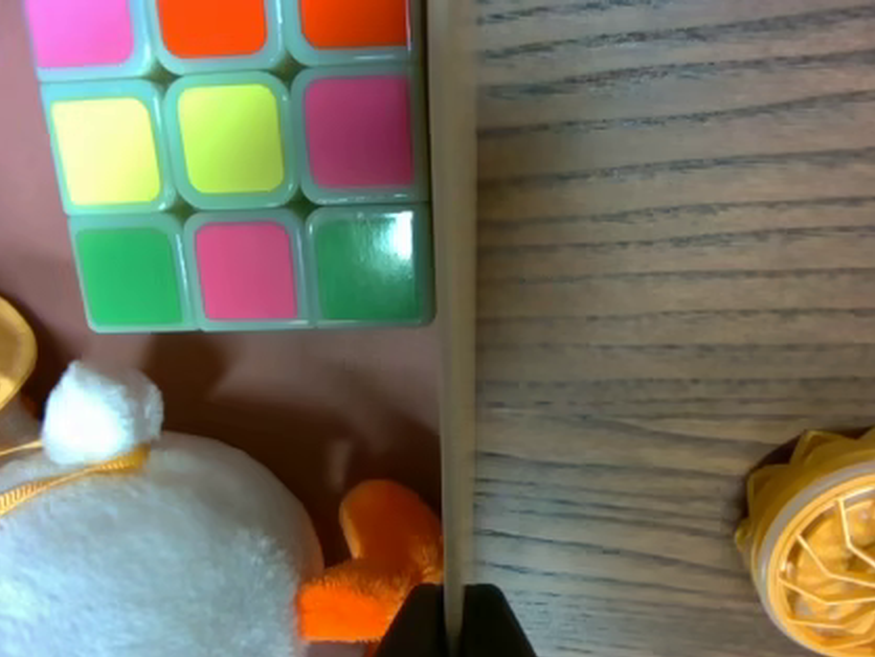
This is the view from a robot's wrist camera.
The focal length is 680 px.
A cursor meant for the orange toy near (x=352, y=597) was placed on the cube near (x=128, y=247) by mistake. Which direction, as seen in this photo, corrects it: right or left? right
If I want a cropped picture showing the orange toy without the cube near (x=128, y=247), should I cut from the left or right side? left
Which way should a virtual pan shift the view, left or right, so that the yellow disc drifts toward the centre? right
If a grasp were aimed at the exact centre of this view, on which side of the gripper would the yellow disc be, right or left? right
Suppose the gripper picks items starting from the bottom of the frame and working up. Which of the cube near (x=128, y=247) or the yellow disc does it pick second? the cube
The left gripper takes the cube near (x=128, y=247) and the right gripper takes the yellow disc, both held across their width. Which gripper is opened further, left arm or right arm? right arm
